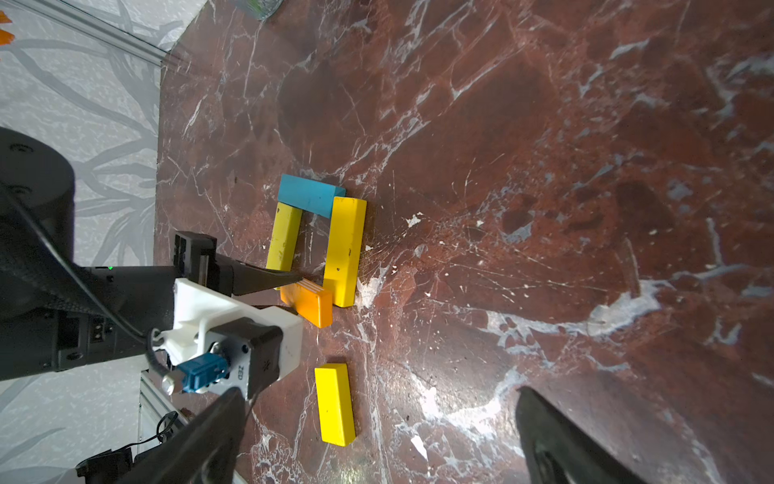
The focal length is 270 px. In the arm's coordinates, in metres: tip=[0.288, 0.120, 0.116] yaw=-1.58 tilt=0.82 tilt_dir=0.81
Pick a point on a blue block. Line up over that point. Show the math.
Blue block: at (309, 195)
Going straight down, the gripper lands at: (481, 333)
Error right in the image ~ -0.163 m
Error up in the image ~ 0.107 m
Image right, in the arm's axes = (cos(yaw), sin(yaw)) = (cos(-1.58), sin(-1.58)) = (-0.009, -1.000)
Image up, in the arm's axes = (-sin(yaw), cos(yaw)) = (1.000, -0.009)
Move = error right * image right + error up * image up = -0.163 * (-0.009, -1.000) + 0.107 * (1.000, -0.009) = (0.108, 0.162) m
Target = tip + move = (0.288, 0.120) + (0.108, 0.162) = (0.396, 0.282) m
Length of the move = sqrt(0.108**2 + 0.162**2) = 0.195 m
Lined up before the move (within 0.02 m)? 0.195 >= 0.02, so no
